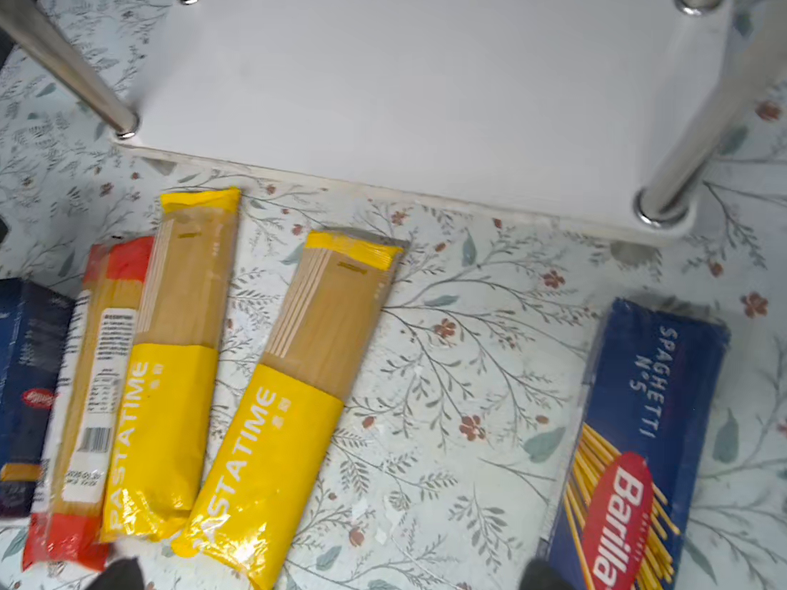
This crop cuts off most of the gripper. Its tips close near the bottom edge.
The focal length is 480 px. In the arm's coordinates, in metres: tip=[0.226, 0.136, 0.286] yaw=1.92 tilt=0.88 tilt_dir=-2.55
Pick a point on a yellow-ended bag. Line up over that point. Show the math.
Yellow-ended bag: at (251, 501)
Going straight down, the gripper lands at: (433, 532)
Gap right in the picture ≈ -0.132 m
Gap up in the picture ≈ 0.021 m
Picture right, in the arm's axes = (cos(yaw), sin(yaw)) = (cos(1.92), sin(1.92)) = (-0.342, 0.940)
Picture up, in the arm's axes = (-sin(yaw), cos(yaw)) = (-0.940, -0.342)
Move = gap right × picture right + gap up × picture up = -0.132 × (-0.342, 0.940) + 0.021 × (-0.940, -0.342) = (0.025, -0.131) m
Goal = tip + move = (0.226, 0.136) + (0.025, -0.131) = (0.251, 0.005) m
Distance to move = √(0.025² + (-0.131)²) = 0.133 m
Lined up already (within 0.02 m)? 0.133 ≥ 0.02, so no
